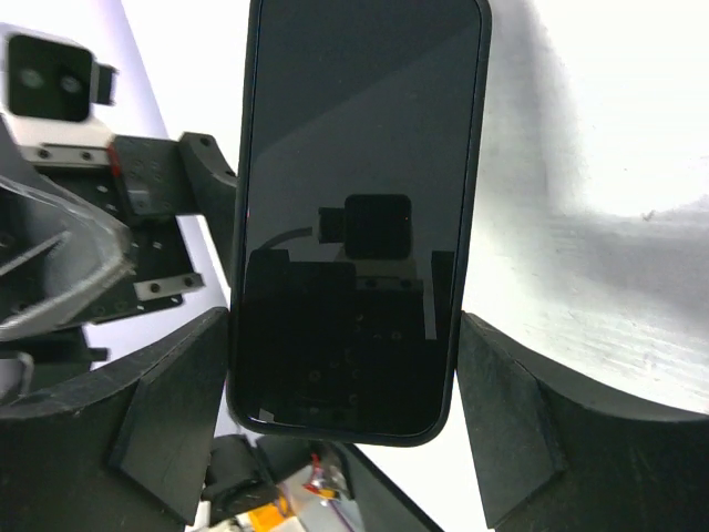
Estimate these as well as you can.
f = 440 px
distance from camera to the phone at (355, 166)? Depth: 13.0 cm.
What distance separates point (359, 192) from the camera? Around 13.1 cm.
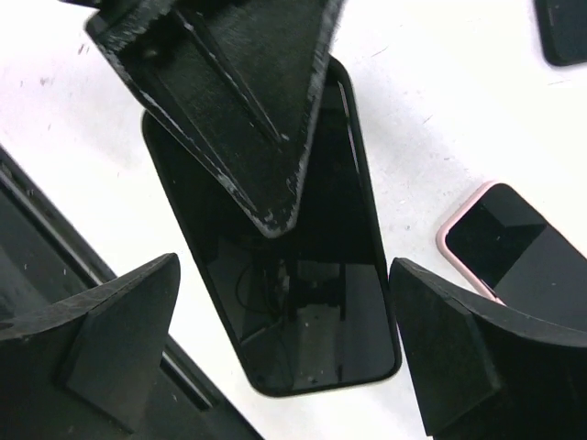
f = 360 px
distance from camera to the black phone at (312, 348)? Depth: 16.6 cm.
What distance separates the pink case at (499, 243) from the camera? Around 27.9 cm.
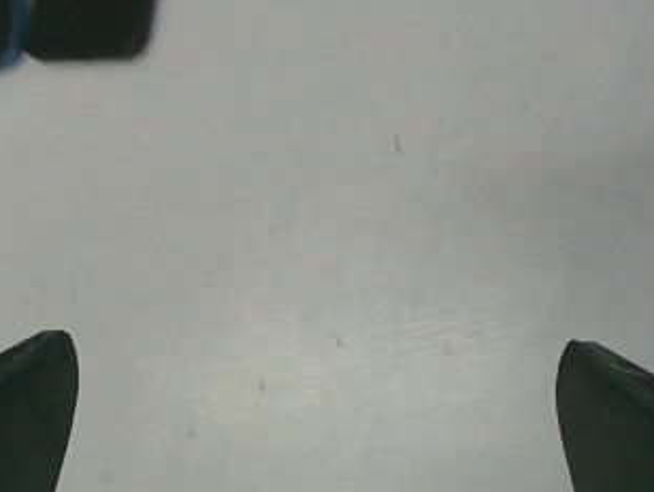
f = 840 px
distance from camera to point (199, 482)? Depth: 35.3 cm.
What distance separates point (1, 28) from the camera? Around 43.0 cm.
